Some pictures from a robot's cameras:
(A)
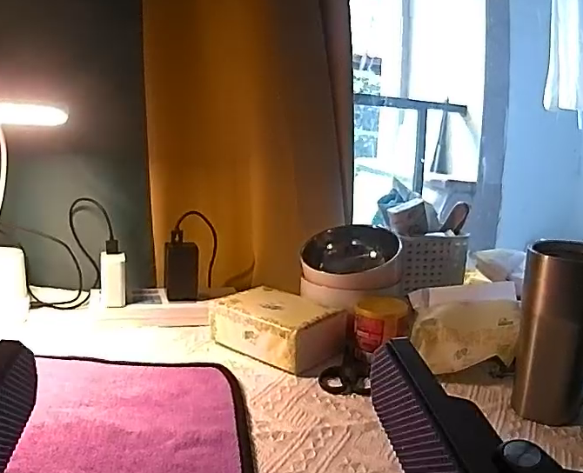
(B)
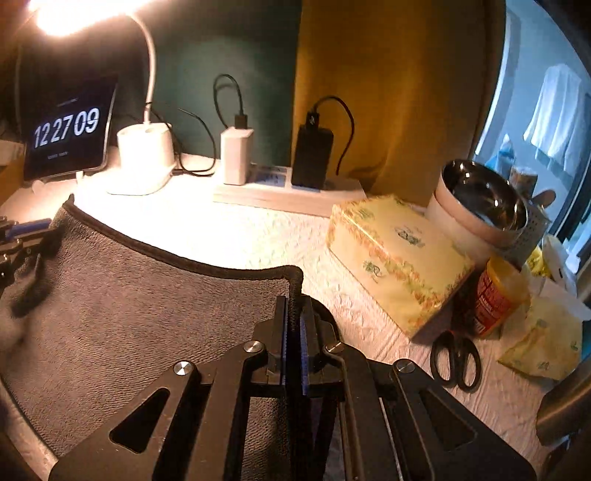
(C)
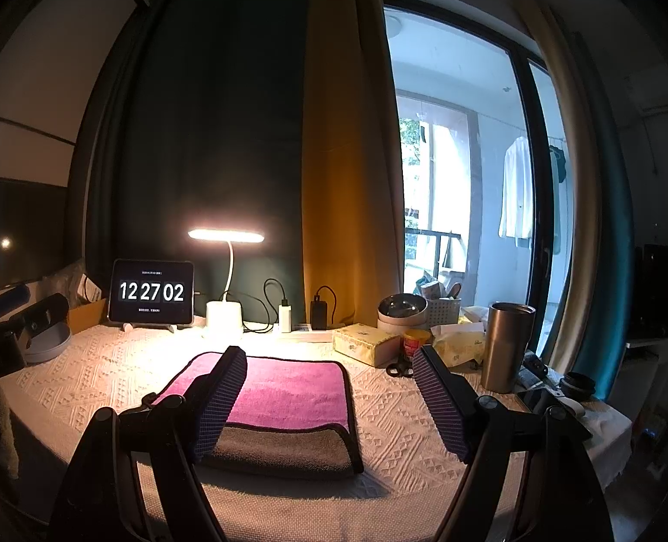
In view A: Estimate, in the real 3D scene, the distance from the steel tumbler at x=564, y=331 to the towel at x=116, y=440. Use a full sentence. Going straight from the steel tumbler at x=564, y=331 to the towel at x=116, y=440 covers 37 centimetres.
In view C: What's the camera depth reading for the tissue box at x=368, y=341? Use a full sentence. Relative to the camera, the tissue box at x=368, y=341 sits at a depth of 52 centimetres.
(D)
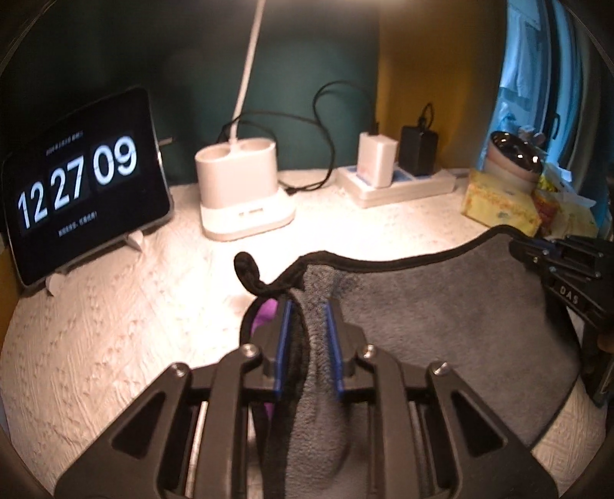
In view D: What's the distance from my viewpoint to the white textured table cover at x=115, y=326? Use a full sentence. The distance between the camera and the white textured table cover at x=115, y=326 comes out to 14 centimetres.
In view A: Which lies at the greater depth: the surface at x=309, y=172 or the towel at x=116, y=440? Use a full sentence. Between the towel at x=116, y=440 and the surface at x=309, y=172, the one that lies farther from the camera is the surface at x=309, y=172.
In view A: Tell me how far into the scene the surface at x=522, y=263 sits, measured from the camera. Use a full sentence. The depth of the surface at x=522, y=263 is 66 centimetres.
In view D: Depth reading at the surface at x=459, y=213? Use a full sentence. The distance between the camera and the surface at x=459, y=213 comes out to 28 centimetres.
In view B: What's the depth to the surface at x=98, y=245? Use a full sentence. The camera is separated from the surface at x=98, y=245 by 16 centimetres.
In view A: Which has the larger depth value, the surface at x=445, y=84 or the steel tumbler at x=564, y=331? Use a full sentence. Of the surface at x=445, y=84 and the steel tumbler at x=564, y=331, the more remote from the camera is the surface at x=445, y=84.
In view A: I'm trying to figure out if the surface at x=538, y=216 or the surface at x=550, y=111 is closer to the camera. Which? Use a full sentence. Of the surface at x=538, y=216 and the surface at x=550, y=111, the lower depth value goes to the surface at x=550, y=111.
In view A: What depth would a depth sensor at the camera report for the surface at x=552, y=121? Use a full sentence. Seen from the camera, the surface at x=552, y=121 lies at a depth of 225 centimetres.
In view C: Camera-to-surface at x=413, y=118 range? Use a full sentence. The range from the camera to the surface at x=413, y=118 is 210 centimetres.
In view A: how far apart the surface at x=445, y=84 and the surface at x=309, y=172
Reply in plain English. Straight-line distance, the surface at x=445, y=84 to the surface at x=309, y=172: 207 centimetres.
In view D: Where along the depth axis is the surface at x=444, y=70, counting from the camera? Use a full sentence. As far as I can tell, the surface at x=444, y=70 is 23 centimetres from the camera.
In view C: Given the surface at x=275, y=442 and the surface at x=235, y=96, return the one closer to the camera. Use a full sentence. Measured from the camera, the closer of the surface at x=275, y=442 and the surface at x=235, y=96 is the surface at x=275, y=442.
